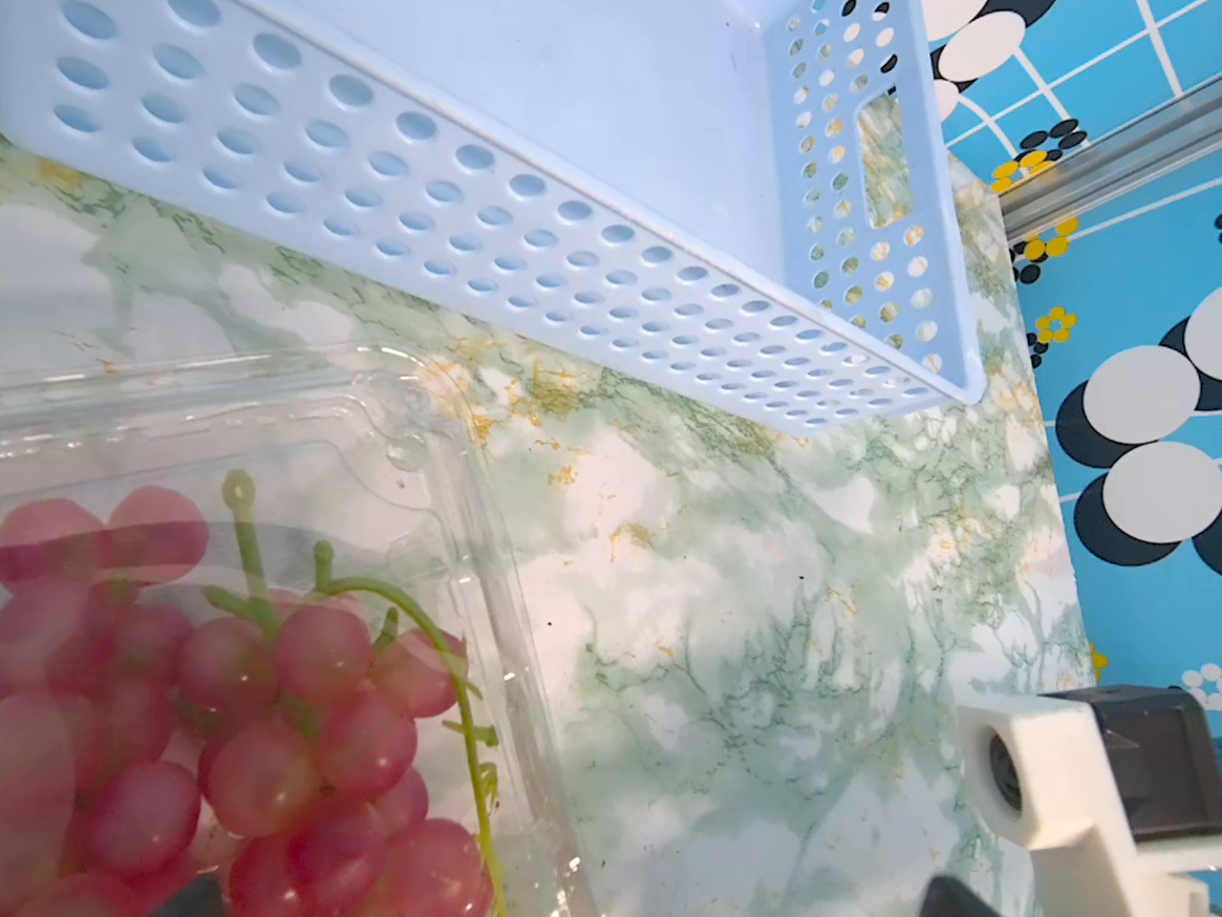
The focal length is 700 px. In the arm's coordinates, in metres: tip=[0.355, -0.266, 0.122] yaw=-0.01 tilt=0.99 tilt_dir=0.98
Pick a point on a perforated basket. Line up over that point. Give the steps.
Perforated basket: at (583, 128)
Going straight down, the gripper lands at: (281, 845)
Gap right in the image ≈ 0.091 m
Gap up in the image ≈ 0.254 m
Image right, in the arm's axes = (cos(yaw), sin(yaw)) = (cos(-0.01), sin(-0.01)) = (1.000, -0.010)
Image up, in the arm's axes = (-sin(yaw), cos(yaw)) = (0.010, 1.000)
Move = gap right × image right + gap up × image up = 0.091 × (1.000, -0.010) + 0.254 × (0.010, 1.000) = (0.094, 0.253) m
New position = tip + move = (0.355, -0.266) + (0.094, 0.253) = (0.449, -0.013) m
Length of the move = √(0.094² + 0.253²) = 0.270 m
Lined up already (within 0.02 m)? 0.270 ≥ 0.02, so no
